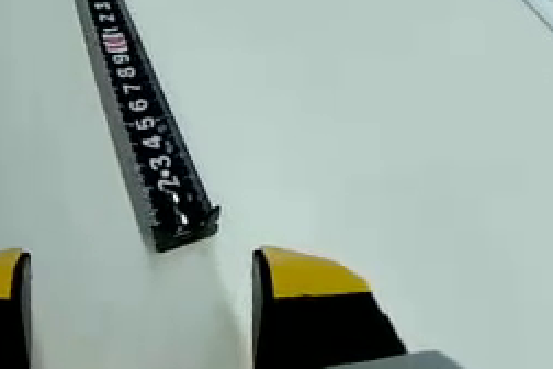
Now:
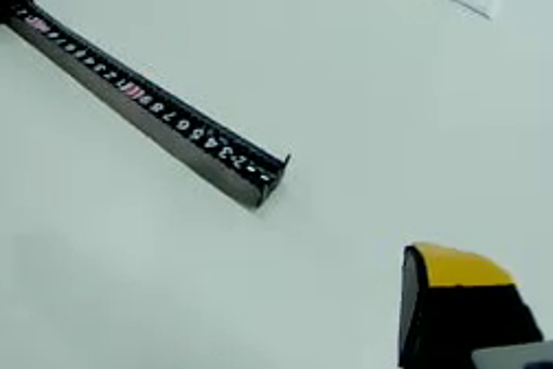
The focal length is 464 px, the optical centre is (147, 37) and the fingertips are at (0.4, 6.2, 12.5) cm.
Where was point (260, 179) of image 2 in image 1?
[175, 218]
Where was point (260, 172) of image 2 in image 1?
[182, 207]
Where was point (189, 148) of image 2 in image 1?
[126, 136]
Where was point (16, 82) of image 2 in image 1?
out of view
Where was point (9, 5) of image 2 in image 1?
out of view
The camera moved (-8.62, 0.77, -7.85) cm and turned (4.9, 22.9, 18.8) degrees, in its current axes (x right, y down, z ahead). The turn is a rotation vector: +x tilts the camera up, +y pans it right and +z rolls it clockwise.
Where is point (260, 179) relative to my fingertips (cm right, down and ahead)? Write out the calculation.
Same point in image 1: (175, 218)
Lens distortion: small
Without the rotation = (175, 218) rotated by (-4.9, -22.9, -18.8) degrees = (54, 283)
Shift in x = 54 - 260 = -206 px
Pixels from centre = 54 - 147 = -93 px
Depth = (focal length * move right - pixels from centre * move ahead) / shift = (464 * (-8.62) - (-93) * (-7.85)) / (-206) = (-3999.68 - 730.05) / (-206) = -4729.73 / (-206) = 23.0 cm
Right of the camera: about 5.9 cm
Down from the camera: about 7.4 cm
From the fingertips = (right, down, depth) - fingertips = (5.9, 7.4, 23.0) - (0.4, 6.2, 12.5) = (5.5, 1.2, 10.5) cm
Between the fingers? no
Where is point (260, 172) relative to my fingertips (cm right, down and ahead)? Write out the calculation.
Same point in image 1: (182, 207)
Lens distortion: small
Without the rotation = (182, 207) rotated by (-4.9, -22.9, -18.8) degrees = (58, 268)
Shift in x = 58 - 260 = -202 px
Pixels from centre = 58 - 147 = -89 px
Depth = (focal length * move right - pixels from centre * move ahead) / shift = (464 * (-8.62) - (-89) * (-7.85)) / (-202) = (-3999.68 - 698.65) / (-202) = -4698.33 / (-202) = 23.3 cm
Right of the camera: about 5.9 cm
Down from the camera: about 7.1 cm
From the fingertips = (right, down, depth) - fingertips = (5.9, 7.1, 23.3) - (0.4, 6.2, 12.5) = (5.5, 0.9, 10.8) cm
Between the fingers? no
